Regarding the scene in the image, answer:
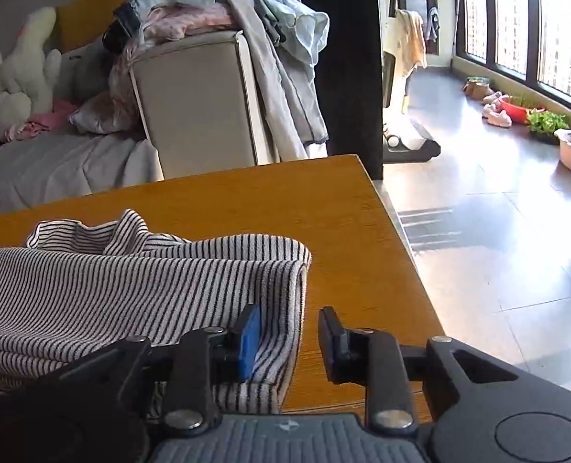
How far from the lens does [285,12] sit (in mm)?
763

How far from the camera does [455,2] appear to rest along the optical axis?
2.869 m

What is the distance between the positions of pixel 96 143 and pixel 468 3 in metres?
3.661

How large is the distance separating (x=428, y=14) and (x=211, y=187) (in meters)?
3.813

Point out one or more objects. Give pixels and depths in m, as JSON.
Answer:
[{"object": "sofa", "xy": [45, 165], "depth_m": 0.797}, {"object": "garment", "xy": [103, 284], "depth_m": 0.162}, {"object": "table", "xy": [332, 232], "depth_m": 0.260}]

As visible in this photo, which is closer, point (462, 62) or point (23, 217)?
point (23, 217)

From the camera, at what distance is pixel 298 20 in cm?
80.0

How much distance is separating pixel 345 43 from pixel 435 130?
106.4 cm

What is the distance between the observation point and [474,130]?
1848 millimetres

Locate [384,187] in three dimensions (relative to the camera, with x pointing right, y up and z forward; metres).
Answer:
(0.391, 0.174, 1.367)

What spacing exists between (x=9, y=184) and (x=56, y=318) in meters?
0.947

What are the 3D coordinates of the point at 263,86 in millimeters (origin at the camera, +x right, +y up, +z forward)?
(-49, 320, 743)

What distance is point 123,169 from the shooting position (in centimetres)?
74.5

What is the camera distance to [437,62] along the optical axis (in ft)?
10.773

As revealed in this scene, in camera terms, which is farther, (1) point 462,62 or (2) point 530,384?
(1) point 462,62

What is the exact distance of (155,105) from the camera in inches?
26.89

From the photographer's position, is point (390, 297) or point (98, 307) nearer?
point (98, 307)

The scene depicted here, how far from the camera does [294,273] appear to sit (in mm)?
158
